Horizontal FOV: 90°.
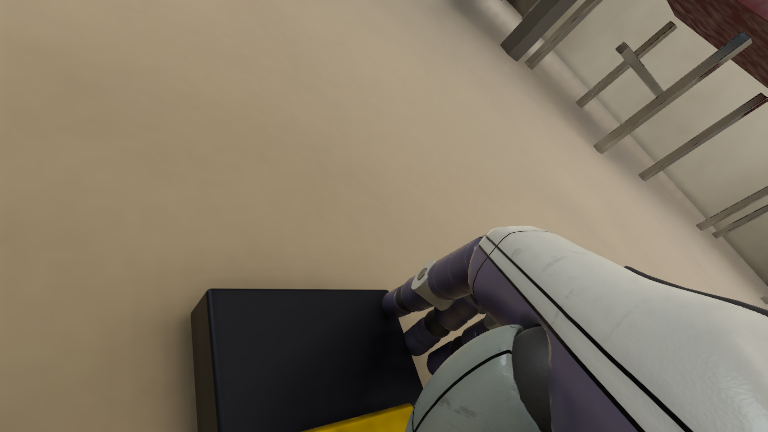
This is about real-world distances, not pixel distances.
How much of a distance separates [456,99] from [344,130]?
0.321 metres

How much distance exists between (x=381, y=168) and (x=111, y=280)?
0.216m

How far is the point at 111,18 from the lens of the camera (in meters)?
0.236

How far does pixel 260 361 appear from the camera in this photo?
143mm

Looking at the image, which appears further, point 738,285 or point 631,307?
point 738,285

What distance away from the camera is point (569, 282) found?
80 mm

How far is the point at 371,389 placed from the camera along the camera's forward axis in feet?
0.541

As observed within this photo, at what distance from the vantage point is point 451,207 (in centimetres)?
36.4

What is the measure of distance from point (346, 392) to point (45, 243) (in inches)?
4.98

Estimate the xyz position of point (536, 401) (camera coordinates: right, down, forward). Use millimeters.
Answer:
(28, 34, 72)

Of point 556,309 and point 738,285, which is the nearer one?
point 556,309

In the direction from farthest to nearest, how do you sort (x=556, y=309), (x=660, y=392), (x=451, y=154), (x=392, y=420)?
(x=451, y=154), (x=392, y=420), (x=556, y=309), (x=660, y=392)

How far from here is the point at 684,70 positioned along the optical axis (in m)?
2.619

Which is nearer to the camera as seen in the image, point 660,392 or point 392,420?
point 660,392

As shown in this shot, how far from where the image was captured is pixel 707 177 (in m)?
2.453

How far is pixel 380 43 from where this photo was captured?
531 millimetres

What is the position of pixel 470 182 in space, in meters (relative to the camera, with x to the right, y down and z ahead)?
(0.096, -0.037, 0.429)

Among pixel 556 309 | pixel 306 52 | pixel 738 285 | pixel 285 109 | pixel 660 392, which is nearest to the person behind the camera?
pixel 660 392

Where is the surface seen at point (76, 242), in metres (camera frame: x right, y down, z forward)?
(-0.119, 0.010, 0.150)

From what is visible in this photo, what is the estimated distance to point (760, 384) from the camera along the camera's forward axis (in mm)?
47

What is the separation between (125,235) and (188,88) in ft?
0.387

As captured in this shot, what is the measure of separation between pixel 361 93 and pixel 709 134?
1551mm

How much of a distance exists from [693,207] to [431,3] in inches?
89.59
